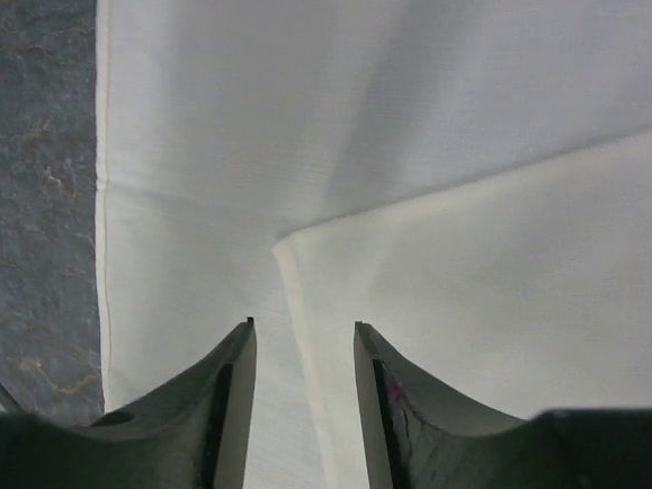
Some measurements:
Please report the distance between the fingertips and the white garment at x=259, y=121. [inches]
4.7 inches.
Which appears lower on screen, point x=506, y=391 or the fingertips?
Point x=506, y=391.
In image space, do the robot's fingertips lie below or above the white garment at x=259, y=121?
Below.
